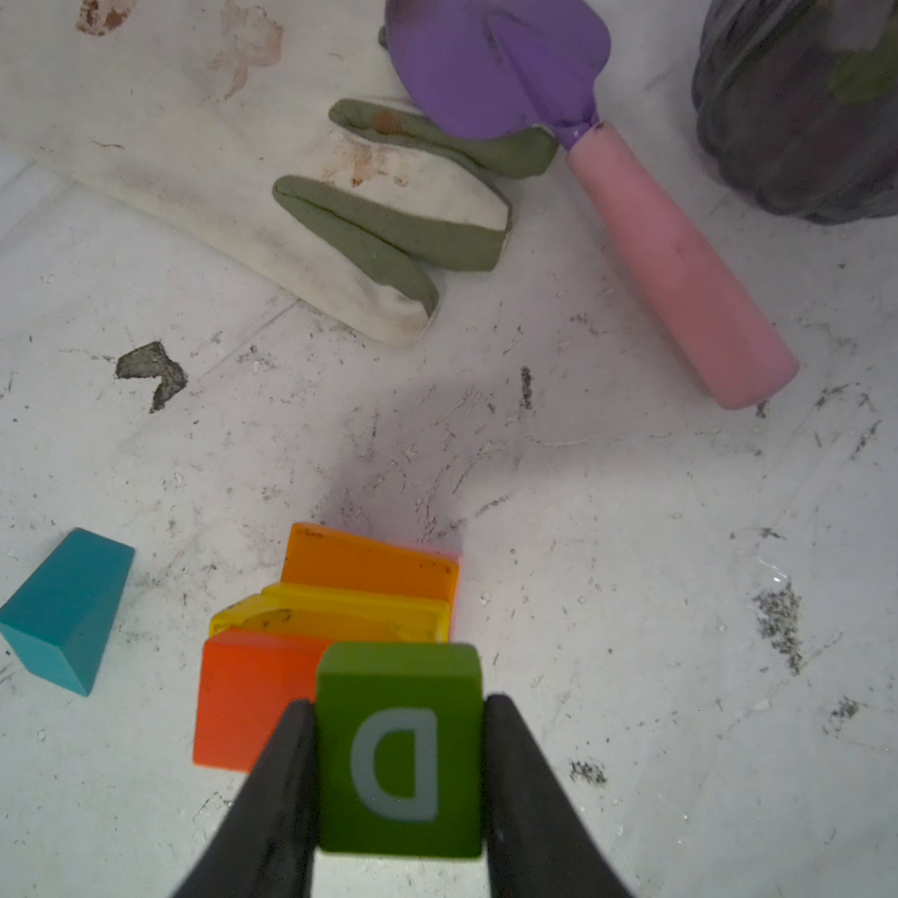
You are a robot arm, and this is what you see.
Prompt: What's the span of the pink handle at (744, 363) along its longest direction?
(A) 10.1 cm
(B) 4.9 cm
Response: (A) 10.1 cm

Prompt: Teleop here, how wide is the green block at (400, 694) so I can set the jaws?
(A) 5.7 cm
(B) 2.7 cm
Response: (B) 2.7 cm

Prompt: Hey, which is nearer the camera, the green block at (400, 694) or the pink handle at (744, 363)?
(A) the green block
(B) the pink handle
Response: (A) the green block

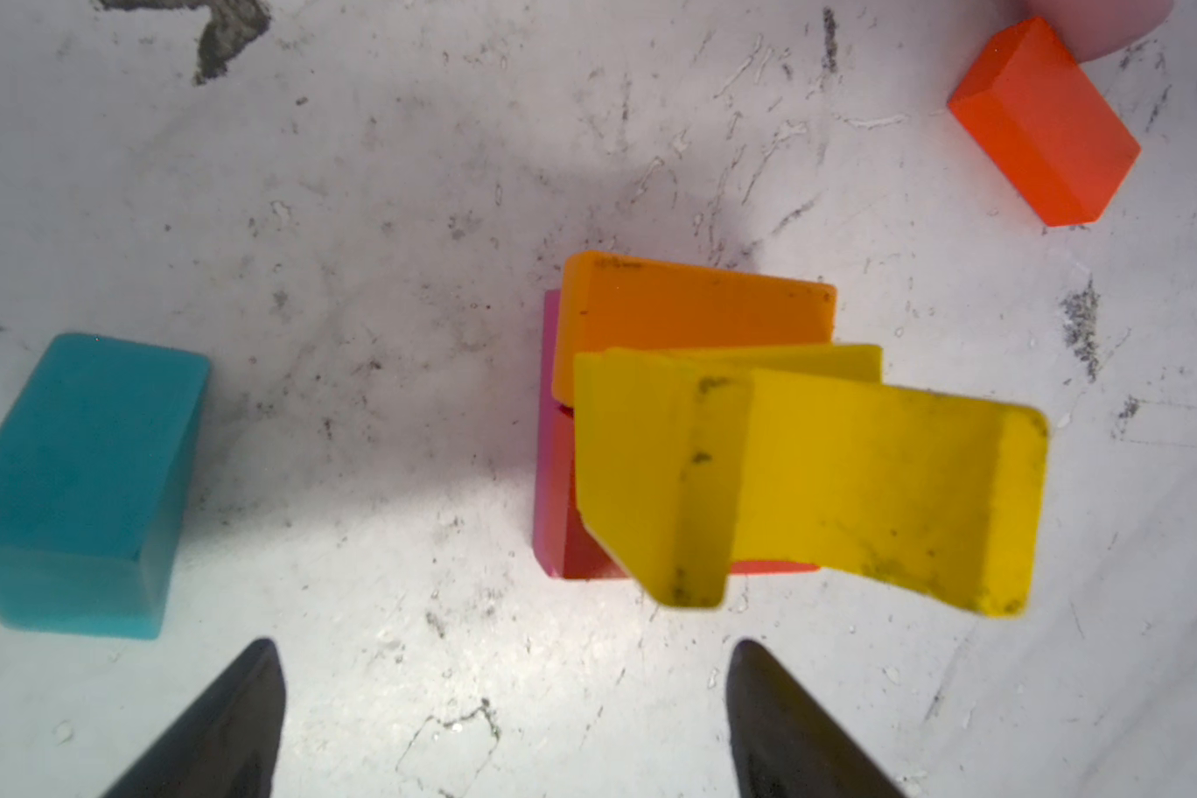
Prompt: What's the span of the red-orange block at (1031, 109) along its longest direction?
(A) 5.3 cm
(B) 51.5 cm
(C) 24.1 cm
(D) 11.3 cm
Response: (A) 5.3 cm

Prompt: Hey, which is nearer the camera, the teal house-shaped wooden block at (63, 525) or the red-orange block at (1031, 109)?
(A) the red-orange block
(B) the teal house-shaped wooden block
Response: (B) the teal house-shaped wooden block

